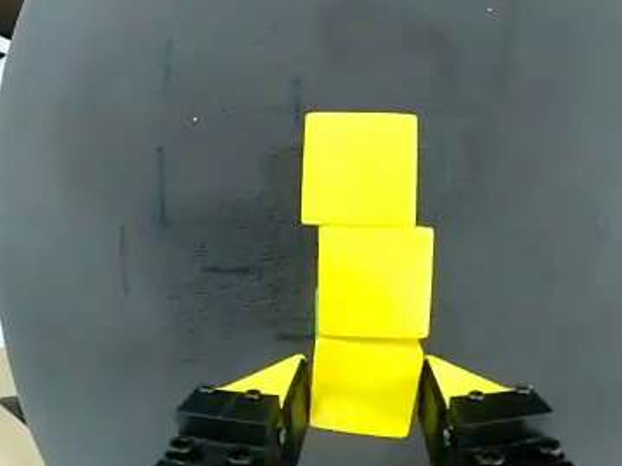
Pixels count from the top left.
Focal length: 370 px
(1) For a 1.4 cm opening, is the small yellow cube at column 371, row 271 narrow enough?
Solution: no
(2) What distance separates the small yellow cube at column 371, row 271 from the camera?
Solution: about 9.7 cm
